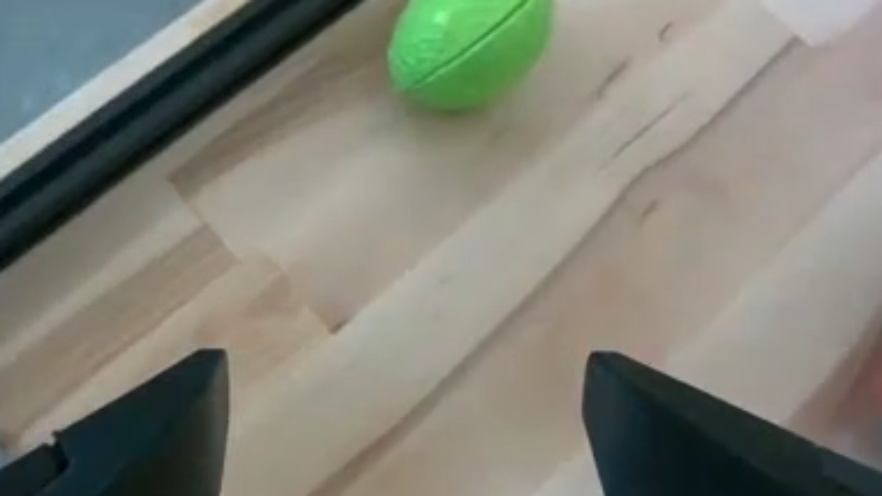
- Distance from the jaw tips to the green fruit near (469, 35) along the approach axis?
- 170 mm
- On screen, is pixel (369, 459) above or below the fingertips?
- Below
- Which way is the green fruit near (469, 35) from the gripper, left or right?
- Right
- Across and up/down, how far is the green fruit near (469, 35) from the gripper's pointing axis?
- Right 33 mm, up 38 mm
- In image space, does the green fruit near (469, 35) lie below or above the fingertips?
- Above
